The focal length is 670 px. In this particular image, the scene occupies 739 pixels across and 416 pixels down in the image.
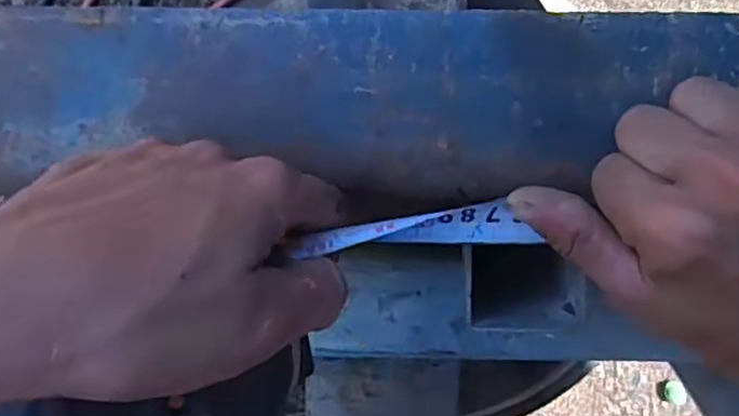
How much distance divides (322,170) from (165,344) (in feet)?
0.34

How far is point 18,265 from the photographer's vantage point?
176 mm

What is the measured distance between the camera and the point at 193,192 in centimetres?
21.3

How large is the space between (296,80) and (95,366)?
0.432 ft

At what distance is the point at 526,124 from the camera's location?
10.18 inches

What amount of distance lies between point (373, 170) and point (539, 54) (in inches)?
3.18

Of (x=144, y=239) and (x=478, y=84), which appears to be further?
(x=478, y=84)

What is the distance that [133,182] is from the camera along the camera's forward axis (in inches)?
8.46

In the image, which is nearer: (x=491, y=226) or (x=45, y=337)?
(x=45, y=337)

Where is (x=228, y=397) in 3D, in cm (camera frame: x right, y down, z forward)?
(-4.9, 6.6, 25.1)

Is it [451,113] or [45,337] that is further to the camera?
[451,113]

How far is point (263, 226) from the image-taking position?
0.21 meters

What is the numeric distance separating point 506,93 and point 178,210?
0.13 metres

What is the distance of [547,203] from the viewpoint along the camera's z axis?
0.24m

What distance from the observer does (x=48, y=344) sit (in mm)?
174

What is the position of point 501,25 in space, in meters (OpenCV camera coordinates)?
(0.052, -0.072, 0.254)

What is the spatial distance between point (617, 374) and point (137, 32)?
84.7cm

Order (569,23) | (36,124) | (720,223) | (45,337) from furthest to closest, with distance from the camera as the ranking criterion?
1. (36,124)
2. (569,23)
3. (720,223)
4. (45,337)

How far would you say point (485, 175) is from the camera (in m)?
0.27

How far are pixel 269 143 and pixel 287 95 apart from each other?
21 mm

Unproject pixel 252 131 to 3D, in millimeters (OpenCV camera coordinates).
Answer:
(-46, -32, 274)

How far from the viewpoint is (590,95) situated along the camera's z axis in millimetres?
254

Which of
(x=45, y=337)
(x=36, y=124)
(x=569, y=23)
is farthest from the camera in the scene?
(x=36, y=124)
